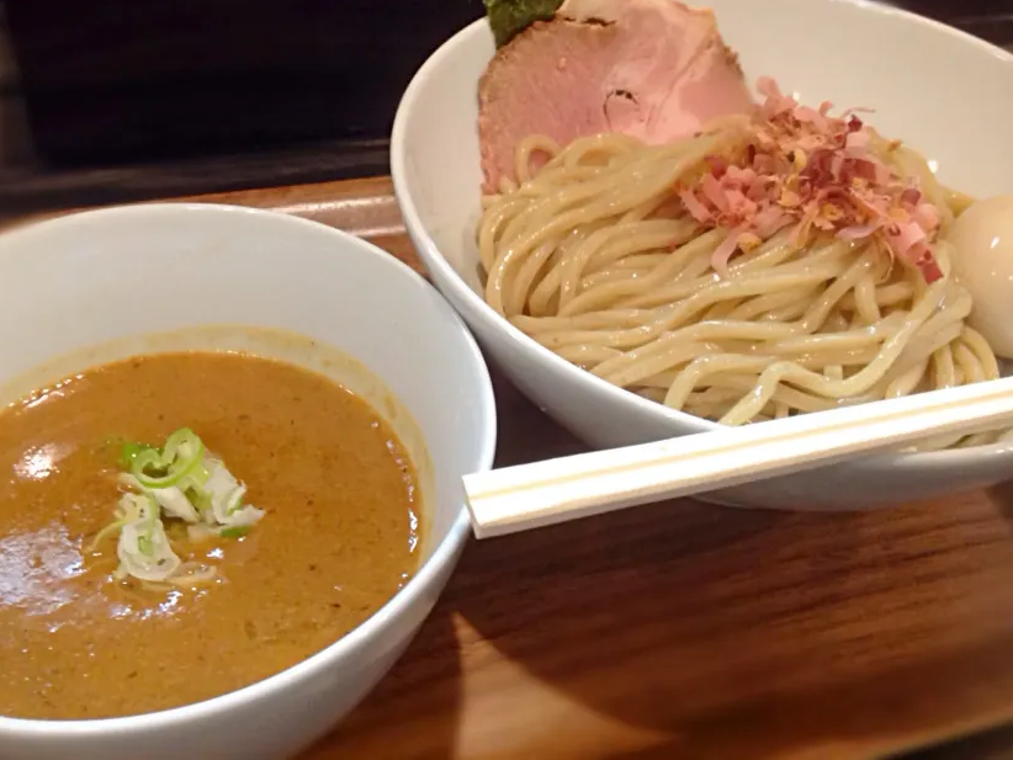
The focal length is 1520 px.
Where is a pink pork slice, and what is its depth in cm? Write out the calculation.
Location: (606, 74)
Opposite edges: (481, 104), (735, 52)
Apparent size = √((735 - 481)² + (104 - 52)²) = 259 px
Physical size ≈ 8.4 cm
Distance from the camera = focal length × physical size / apparent size = 1520 × 8.4 / 259 = 49.3 cm
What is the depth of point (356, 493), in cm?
39.8
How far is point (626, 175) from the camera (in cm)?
47.1
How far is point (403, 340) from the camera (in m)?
0.412
